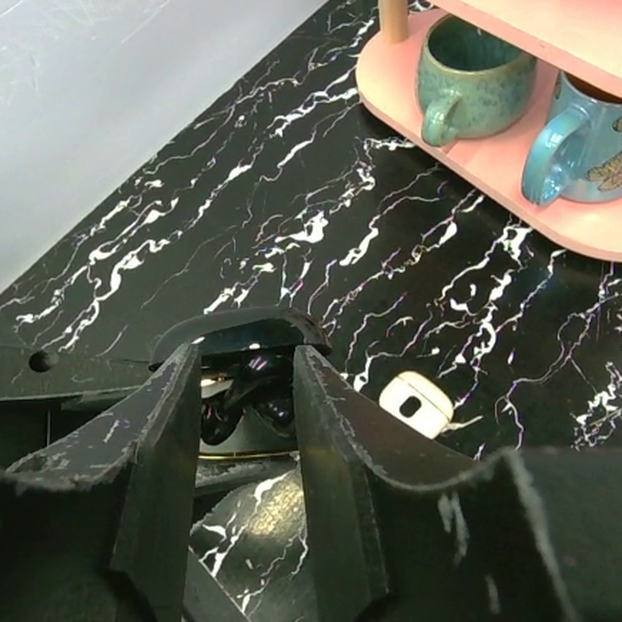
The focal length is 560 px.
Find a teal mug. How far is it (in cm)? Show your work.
Pixel: (474, 79)
Edge pixels: (417, 70), (523, 113)
Size in pixels = sqrt((523 - 417)^2 + (113 - 70)^2) = 114 px
True size ≈ 10.3 cm
Depth = focal length * true size / size in pixels = 560 * 10.3 / 114 = 50.6 cm
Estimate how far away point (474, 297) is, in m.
0.490
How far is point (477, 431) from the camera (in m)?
0.436
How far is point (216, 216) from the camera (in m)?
0.611
